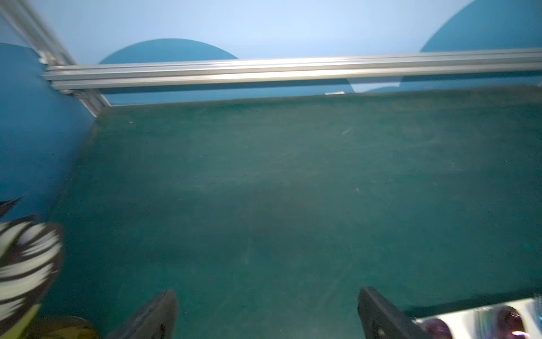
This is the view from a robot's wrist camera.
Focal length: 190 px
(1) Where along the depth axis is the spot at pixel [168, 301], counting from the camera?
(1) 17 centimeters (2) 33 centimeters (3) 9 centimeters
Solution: 3
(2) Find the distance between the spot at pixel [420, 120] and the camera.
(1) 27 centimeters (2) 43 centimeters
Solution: 2
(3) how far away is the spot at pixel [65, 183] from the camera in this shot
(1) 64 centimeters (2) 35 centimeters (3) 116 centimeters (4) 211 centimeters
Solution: 2
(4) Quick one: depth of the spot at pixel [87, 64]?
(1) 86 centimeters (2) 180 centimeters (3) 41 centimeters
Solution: 3
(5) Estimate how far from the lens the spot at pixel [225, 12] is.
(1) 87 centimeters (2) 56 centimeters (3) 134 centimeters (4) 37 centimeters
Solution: 4
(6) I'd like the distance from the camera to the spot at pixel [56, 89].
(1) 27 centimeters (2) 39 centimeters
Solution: 2
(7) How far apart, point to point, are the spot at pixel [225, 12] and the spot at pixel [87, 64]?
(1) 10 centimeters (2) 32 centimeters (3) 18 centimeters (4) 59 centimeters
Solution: 2
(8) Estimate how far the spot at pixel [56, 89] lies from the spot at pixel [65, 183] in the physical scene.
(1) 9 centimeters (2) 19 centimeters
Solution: 2
